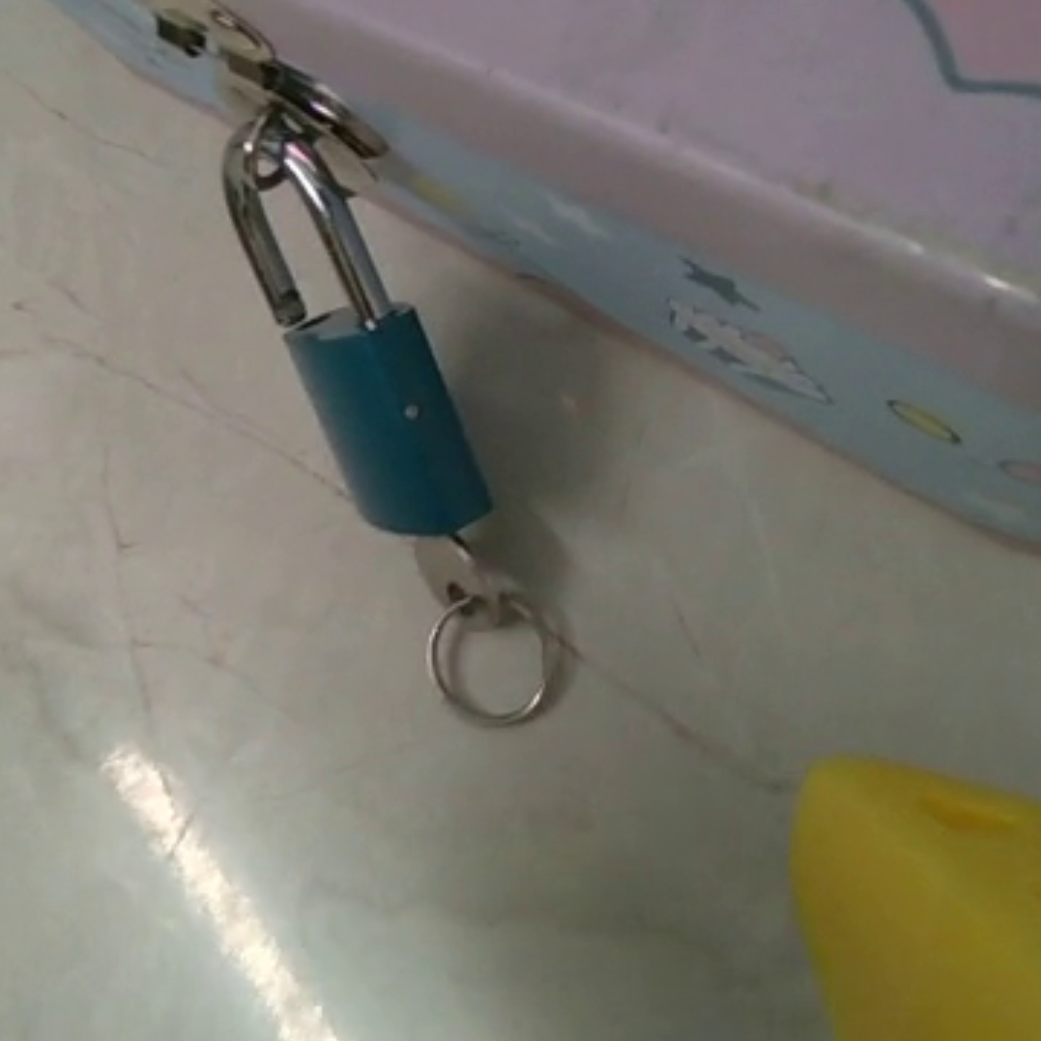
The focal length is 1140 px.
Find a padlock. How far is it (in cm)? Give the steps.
Pixel: (366, 369)
Edge pixels: (259, 117), (440, 534)
Size in pixels = sqrt((440 - 259)^2 + (534 - 117)^2) = 455 px
Real size: about 5.0 cm
Depth = focal length * real size / size in pixels = 1140 * 5.0 / 455 = 12.5 cm
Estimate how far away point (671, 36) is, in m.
0.068
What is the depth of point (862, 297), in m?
0.066
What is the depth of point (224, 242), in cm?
17.7
